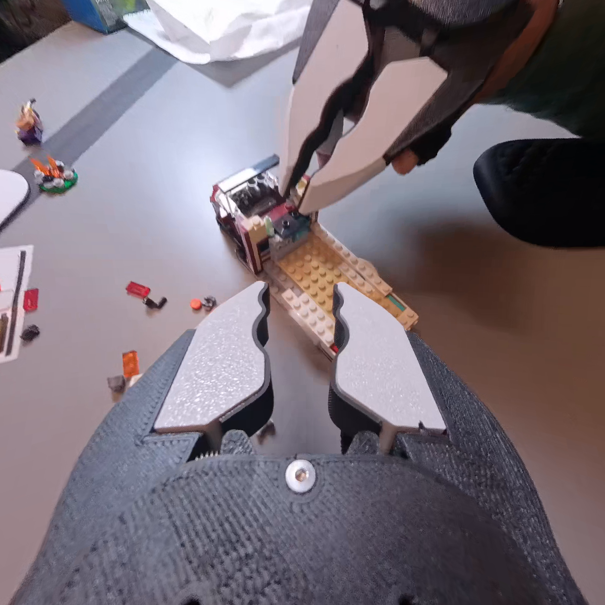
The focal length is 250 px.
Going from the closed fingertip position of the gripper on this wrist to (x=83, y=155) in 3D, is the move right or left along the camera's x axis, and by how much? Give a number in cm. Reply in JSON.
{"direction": "left", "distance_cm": 22.2}

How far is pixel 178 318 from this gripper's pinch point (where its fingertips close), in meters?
0.106

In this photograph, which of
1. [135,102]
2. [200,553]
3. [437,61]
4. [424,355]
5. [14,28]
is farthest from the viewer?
[14,28]

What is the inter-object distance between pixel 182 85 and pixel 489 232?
15.19 inches

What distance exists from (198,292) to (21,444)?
13.7cm

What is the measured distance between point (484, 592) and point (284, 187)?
169mm

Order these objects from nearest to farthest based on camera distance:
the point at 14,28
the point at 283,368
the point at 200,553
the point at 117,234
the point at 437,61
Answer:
the point at 200,553, the point at 437,61, the point at 283,368, the point at 117,234, the point at 14,28

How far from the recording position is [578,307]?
0.206 meters

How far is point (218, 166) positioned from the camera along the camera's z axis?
0.847ft

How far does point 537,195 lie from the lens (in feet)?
0.752

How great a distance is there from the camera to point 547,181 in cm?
23.6

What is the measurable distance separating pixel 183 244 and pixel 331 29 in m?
0.172

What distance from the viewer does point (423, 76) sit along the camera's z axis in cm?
11.8

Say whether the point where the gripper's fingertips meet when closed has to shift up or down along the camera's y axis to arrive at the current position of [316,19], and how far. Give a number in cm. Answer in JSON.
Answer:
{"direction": "up", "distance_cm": 13.4}

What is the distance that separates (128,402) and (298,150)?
14.3 centimetres

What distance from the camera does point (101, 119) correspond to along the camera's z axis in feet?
0.919

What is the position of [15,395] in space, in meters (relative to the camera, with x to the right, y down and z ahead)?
(-0.187, 0.061, 0.165)

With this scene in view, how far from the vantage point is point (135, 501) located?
4.6 centimetres

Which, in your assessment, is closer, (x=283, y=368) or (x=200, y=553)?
(x=200, y=553)

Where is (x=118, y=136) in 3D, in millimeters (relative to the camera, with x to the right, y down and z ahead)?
(-196, -177, 270)

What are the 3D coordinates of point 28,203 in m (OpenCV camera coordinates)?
(-0.247, -0.089, 0.229)

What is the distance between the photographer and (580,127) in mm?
204

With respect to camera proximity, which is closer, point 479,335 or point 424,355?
point 424,355

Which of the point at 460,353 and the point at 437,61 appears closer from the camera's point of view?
the point at 437,61

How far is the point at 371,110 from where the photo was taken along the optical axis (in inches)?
5.03

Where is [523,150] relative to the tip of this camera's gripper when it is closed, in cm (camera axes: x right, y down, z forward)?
(22.0, -14.2, 10.8)

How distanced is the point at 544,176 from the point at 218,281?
12.35 inches
